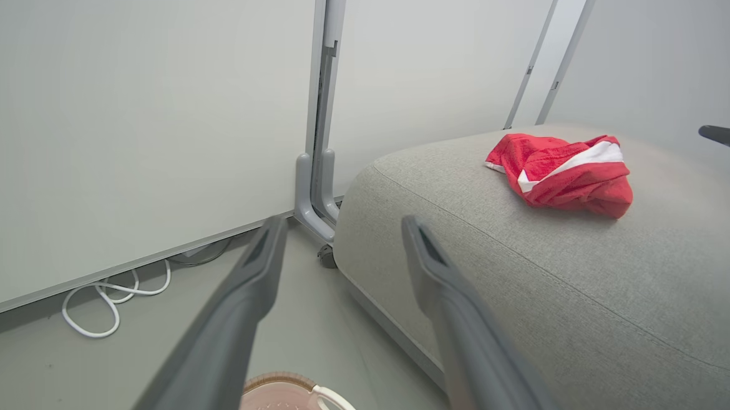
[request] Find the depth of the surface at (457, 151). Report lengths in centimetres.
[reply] Approximately 56.2 cm.
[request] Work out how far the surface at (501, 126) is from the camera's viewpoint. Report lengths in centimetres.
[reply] Roughly 143.9 cm from the viewpoint.
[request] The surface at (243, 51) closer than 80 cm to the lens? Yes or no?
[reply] Yes.
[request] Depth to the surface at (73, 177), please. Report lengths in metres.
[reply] Depth: 0.453 m.
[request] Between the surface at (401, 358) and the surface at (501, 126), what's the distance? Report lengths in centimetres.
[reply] My estimate is 122.7 cm.
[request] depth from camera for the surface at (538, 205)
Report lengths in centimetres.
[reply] I'd estimate 39.4 cm.
